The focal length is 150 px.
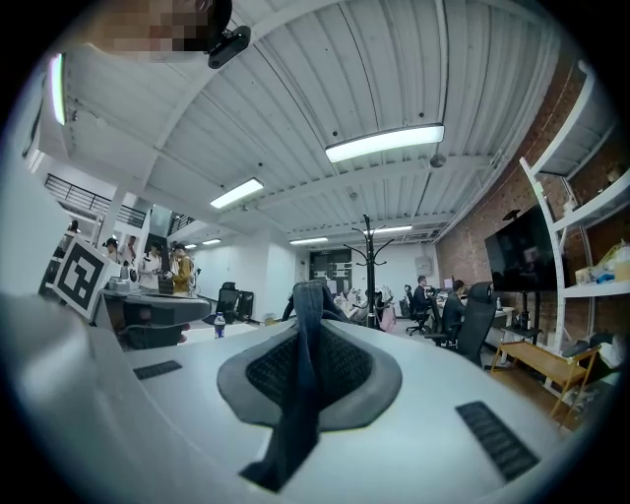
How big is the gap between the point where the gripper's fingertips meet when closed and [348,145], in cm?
167.7

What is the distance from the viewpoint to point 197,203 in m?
3.064

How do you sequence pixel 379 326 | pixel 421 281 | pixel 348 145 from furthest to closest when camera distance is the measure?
pixel 421 281 > pixel 379 326 > pixel 348 145

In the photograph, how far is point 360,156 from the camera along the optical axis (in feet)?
6.185

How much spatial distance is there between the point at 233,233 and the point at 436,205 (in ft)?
20.491

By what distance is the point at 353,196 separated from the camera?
2.830m

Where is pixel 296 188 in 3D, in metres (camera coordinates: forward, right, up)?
(2.617, -0.330, 1.117)

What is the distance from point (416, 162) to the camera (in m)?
1.741

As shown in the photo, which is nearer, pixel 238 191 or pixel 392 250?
pixel 238 191

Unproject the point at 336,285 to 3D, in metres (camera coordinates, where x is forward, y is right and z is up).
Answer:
(3.217, 0.476, -0.820)

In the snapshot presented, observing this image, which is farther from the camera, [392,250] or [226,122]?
[392,250]

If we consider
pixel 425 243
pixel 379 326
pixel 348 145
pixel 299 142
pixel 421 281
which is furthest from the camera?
pixel 425 243

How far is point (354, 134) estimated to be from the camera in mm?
1538

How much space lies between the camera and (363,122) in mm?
1362

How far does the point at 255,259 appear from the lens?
4481mm

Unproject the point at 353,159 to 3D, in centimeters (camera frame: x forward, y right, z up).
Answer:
(196.7, 57.8, 131.6)

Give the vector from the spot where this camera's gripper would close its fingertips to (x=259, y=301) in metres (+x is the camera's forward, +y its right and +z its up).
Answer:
(4.003, -1.627, -1.506)

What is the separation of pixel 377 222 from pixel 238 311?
490.8 cm

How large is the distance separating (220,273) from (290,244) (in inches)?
115.11

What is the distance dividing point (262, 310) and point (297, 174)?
3689 millimetres

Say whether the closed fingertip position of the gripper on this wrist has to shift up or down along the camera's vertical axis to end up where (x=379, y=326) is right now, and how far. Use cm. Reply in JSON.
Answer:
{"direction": "down", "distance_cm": 114.3}

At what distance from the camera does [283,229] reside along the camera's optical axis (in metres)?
4.720

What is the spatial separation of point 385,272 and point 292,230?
11.293ft

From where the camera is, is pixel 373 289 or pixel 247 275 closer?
pixel 373 289

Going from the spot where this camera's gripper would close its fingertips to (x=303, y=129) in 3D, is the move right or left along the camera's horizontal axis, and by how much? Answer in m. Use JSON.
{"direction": "left", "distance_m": 0.126}

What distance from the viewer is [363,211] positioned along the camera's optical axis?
11.400 feet

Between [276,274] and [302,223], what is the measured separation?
5.769 ft
